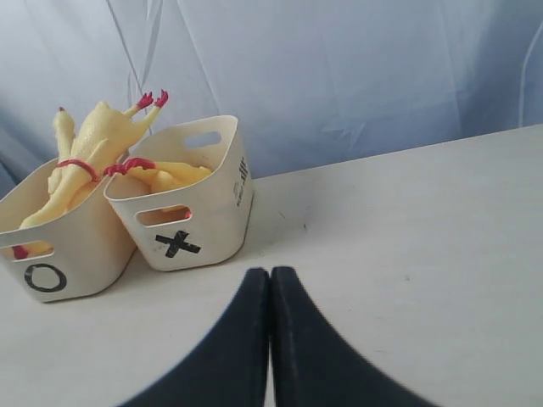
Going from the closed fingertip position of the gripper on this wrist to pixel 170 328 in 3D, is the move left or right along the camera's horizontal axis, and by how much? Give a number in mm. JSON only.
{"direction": "left", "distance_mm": 126}

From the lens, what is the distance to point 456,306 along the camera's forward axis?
0.451 meters

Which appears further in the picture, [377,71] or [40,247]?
[377,71]

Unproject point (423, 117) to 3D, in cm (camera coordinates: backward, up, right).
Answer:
(-85.0, 13.9, 31.0)

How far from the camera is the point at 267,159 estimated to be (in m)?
0.954

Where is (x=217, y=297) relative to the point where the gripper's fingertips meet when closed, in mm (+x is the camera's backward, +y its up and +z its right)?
(-441, -117, -70)

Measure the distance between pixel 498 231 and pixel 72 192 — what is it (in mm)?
599

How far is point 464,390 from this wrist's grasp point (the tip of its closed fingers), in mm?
344

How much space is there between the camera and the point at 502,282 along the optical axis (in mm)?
462

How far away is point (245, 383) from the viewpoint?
6.4cm

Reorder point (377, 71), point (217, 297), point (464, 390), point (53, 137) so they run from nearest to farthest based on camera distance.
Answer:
1. point (464, 390)
2. point (217, 297)
3. point (377, 71)
4. point (53, 137)

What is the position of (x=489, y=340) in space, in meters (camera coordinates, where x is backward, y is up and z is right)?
(-0.409, -0.150, 0.212)

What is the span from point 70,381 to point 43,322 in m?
0.147

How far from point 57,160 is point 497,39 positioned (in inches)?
32.63

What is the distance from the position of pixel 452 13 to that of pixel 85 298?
30.20 inches

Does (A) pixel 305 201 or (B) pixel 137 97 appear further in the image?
(B) pixel 137 97

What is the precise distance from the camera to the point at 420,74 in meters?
0.802

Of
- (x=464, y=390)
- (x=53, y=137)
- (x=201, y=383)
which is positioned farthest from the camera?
(x=53, y=137)

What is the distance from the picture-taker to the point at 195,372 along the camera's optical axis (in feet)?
0.223

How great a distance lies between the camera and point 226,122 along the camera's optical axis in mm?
730

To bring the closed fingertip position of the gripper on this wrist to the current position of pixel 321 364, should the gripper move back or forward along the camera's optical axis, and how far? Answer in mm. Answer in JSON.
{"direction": "back", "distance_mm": 50}

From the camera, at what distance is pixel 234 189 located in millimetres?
622

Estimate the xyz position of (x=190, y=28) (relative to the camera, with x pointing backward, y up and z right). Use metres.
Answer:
(-0.803, 0.301, -0.153)

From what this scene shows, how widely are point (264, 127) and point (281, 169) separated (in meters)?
0.112

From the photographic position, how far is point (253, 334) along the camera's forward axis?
0.266 feet

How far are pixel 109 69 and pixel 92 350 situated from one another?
0.571 metres

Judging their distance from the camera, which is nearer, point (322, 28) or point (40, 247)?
point (40, 247)
